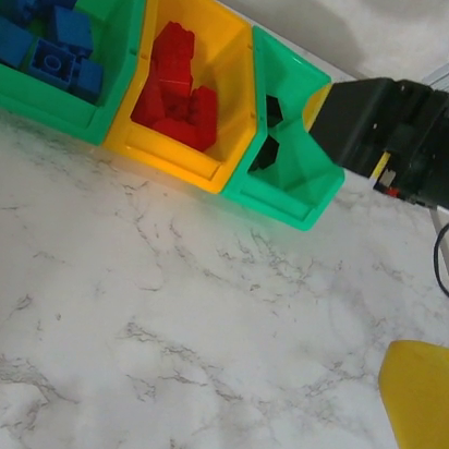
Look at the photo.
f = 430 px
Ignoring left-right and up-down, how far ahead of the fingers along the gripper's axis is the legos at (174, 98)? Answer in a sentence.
Along the gripper's pointing direction, the legos at (174, 98) lies ahead of the fingertips by 0.349 m.
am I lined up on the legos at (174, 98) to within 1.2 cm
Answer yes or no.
No.
